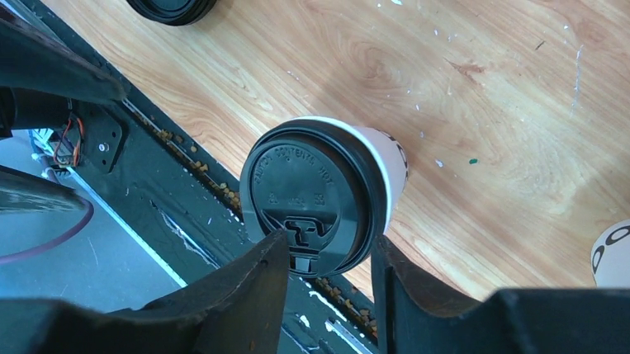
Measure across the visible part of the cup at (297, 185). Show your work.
True size ≈ 8.7 cm
Opposite edges: (244, 164), (388, 223)
Size in the image = sqrt((388 - 244)^2 + (223 - 164)^2) = 156 px
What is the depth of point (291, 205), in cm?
19.3
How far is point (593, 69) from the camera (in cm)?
22.8
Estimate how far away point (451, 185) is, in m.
0.278
